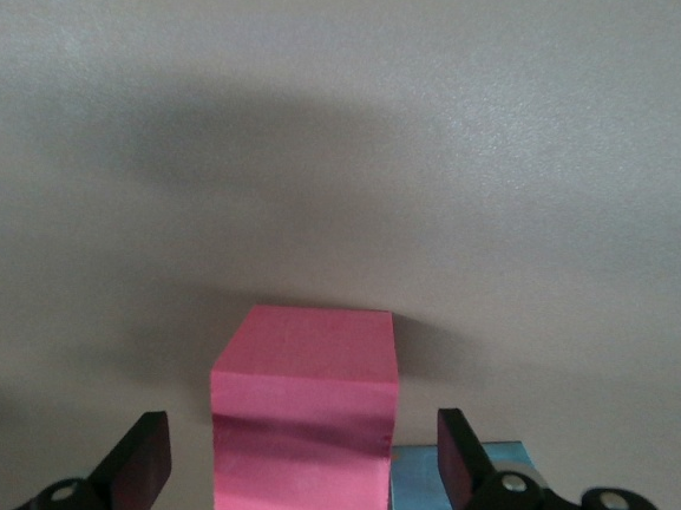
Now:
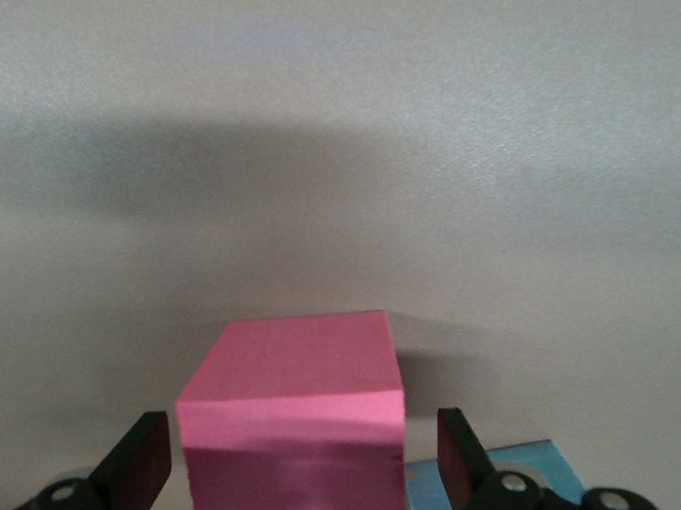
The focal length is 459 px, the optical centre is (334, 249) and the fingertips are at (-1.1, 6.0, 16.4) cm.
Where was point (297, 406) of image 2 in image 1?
[311, 387]
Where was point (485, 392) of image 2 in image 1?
[469, 392]
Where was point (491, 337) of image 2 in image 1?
[481, 346]
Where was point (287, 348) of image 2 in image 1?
[302, 333]
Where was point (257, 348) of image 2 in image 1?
[278, 332]
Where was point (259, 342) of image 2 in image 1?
[279, 327]
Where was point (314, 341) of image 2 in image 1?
[326, 332]
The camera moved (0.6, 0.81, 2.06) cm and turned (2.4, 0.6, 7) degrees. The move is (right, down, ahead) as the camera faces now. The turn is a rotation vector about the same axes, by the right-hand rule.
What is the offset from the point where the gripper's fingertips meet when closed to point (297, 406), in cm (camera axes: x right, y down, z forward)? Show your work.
Same point in image 1: (311, 387)
Lens distortion: small
Without the rotation = (311, 387) rotated by (-2.4, -0.6, -7) degrees = (324, 410)
Disparity in x = 324 - 297 = 27 px
Pixels from centre = 324 - 334 = -10 px
Depth = (focal length · move right - pixels from centre · move ahead) / disparity = (459 · 0.6 - (-10) · 2.06) / 27 = (275.4 - (-20.6)) / 27 = 296 / 27 = 11.0 cm
Right of the camera = (x - centre x) · depth / focal length = (297 - 334) · 11.0 / 459 = -0.9 cm
Down from the camera = (y - centre y) · depth / focal length = (406 - 249) · 11.0 / 459 = 3.8 cm
Offset = (right, down, depth) - fingertips = (-0.9, 3.8, 11.0) - (-1.1, 6.0, 16.4) = (0.2, -2.2, -5.4) cm
Between the fingers? no
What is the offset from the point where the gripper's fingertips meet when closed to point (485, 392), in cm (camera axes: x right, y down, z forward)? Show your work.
Same point in image 1: (469, 392)
Lens distortion: small
Without the rotation = (469, 392) rotated by (-2.4, -0.6, -7) degrees = (483, 395)
Disparity in y = 395 - 392 = 3 px, too small to triangulate
Depth by eye ≈ 17.6 cm
Right of the camera = (x - centre x) · depth / focal length = (485 - 334) · 17.6 / 459 = 5.8 cm
Down from the camera = (y - centre y) · depth / focal length = (392 - 249) · 17.6 / 459 = 5.5 cm
Offset = (right, down, depth) - fingertips = (5.8, 5.5, 17.6) - (-1.1, 6.0, 16.4) = (6.9, -0.5, 1.2) cm
Between the fingers? no
